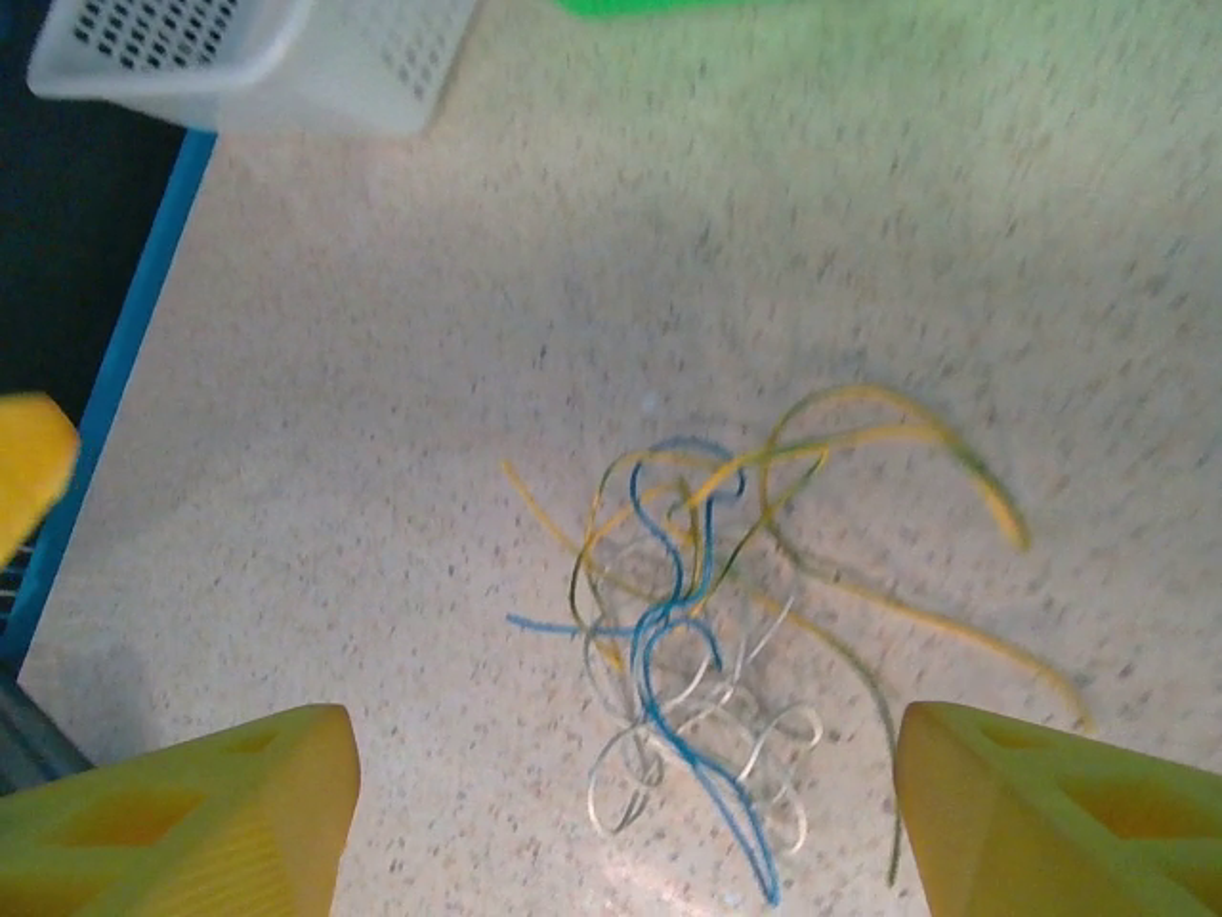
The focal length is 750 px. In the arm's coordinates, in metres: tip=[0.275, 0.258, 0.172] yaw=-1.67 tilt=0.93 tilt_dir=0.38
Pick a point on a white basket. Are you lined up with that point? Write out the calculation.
White basket: pixel (180, 75)
Spot straight below the gripper: (903, 732)
Offset right in the picture ≈ -0.276 m
Offset up in the picture ≈ 0.303 m
Picture right, in the arm's axes = (cos(yaw), sin(yaw)) = (cos(-1.67), sin(-1.67)) = (-0.099, -0.995)
Picture up, in the arm's axes = (-sin(yaw), cos(yaw)) = (0.995, -0.099)
Move = offset right × picture right + offset up × picture up = -0.276 × (-0.099, -0.995) + 0.303 × (0.995, -0.099) = (0.329, 0.245) m
Target = tip + move = (0.275, 0.258) + (0.329, 0.245) = (0.604, 0.503) m
Distance to move = √(0.329² + 0.245²) = 0.410 m
Lined up (within 0.02 m)? 0.410 ≥ 0.02, so no
